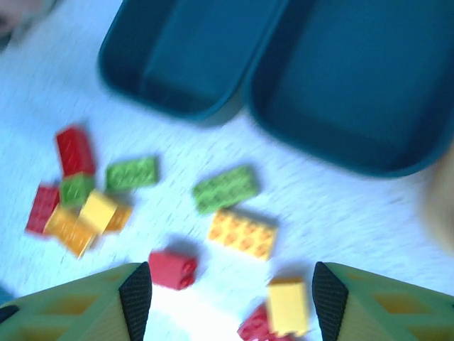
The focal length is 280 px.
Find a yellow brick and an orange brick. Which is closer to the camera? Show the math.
Yellow brick: at (289, 306), depth: about 23.5 cm
Orange brick: at (241, 233), depth: about 26.8 cm
Comparison: 23.5 < 26.8
Closer: yellow brick
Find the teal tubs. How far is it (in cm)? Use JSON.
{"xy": [369, 85], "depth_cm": 27.6}
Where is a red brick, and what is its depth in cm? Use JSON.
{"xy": [172, 268], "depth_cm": 26.8}
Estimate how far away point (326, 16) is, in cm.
29.9
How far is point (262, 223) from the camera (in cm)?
28.4
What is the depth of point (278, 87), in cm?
29.9
